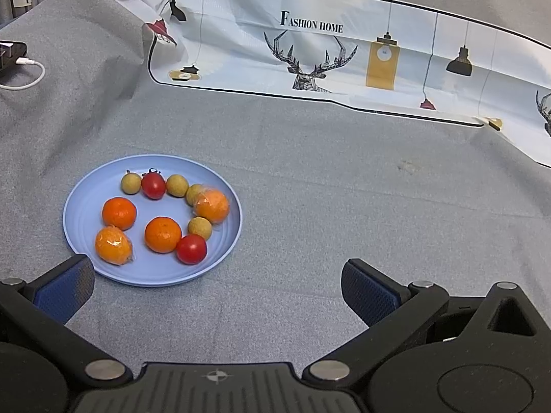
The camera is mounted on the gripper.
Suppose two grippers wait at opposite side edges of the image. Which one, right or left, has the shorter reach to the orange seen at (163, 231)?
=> left
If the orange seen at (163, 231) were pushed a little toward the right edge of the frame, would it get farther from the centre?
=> no
